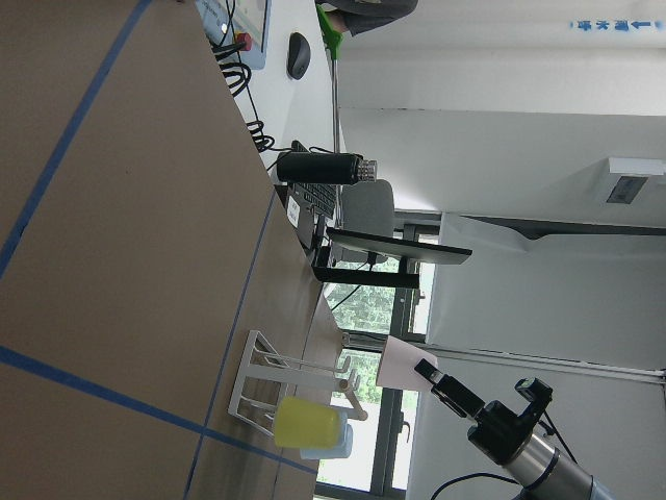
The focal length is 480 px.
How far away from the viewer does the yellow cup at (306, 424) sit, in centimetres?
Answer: It's about 69.4 cm away.
